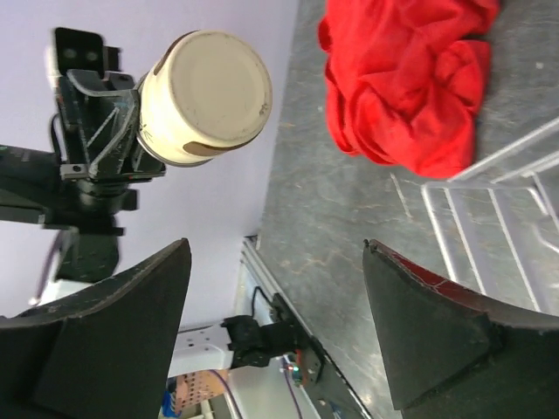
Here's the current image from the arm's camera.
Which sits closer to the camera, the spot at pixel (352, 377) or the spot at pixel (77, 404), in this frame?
The spot at pixel (77, 404)
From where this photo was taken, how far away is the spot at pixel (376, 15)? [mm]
About 400 mm
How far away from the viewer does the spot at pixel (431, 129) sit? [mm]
About 338 mm
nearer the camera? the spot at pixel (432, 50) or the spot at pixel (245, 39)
The spot at pixel (432, 50)
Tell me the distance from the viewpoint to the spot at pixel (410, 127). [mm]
About 355 mm
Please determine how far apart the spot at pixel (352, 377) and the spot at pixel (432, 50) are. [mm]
About 465 mm
